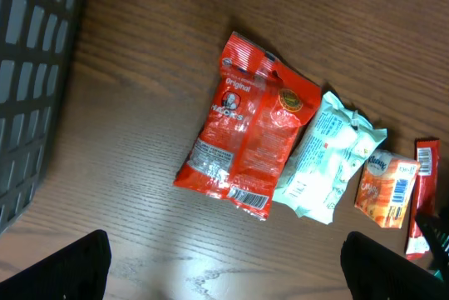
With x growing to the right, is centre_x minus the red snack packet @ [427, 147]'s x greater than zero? no
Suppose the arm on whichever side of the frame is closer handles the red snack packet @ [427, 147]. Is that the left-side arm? no
